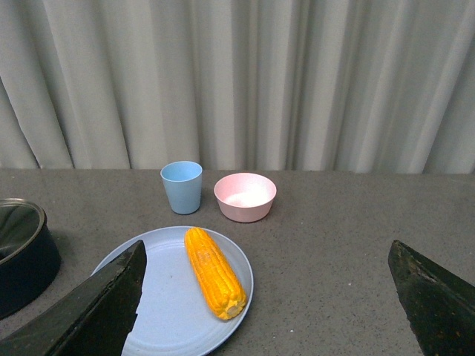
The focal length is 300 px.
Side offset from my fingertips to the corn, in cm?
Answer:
4.0 cm to the left, roughly.
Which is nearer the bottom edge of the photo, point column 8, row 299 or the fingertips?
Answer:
Point column 8, row 299 is nearer the bottom of the photo than the fingertips.
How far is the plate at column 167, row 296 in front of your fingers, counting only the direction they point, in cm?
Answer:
Close to 19.7 cm.
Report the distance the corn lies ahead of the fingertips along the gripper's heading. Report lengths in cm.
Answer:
20.1 cm more.
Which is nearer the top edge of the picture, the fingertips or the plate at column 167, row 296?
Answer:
The fingertips are nearer the top of the picture than the plate at column 167, row 296.
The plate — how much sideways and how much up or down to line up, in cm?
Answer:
10.6 cm to the left and 27.2 cm down, then it's aligned.
